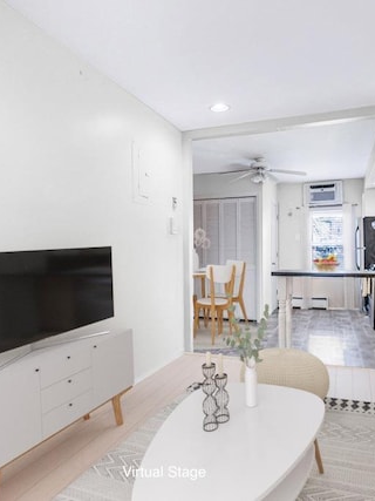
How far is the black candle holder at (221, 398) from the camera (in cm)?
194.9
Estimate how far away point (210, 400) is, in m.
1.912
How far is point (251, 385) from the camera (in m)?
2.082
